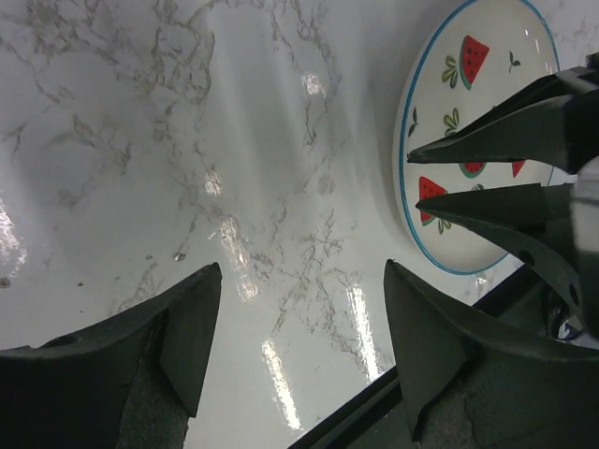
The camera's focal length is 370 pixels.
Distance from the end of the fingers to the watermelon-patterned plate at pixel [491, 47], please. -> 24.6 centimeters.
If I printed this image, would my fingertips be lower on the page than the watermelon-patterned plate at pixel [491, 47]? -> Yes.
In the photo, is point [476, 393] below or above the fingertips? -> Below.
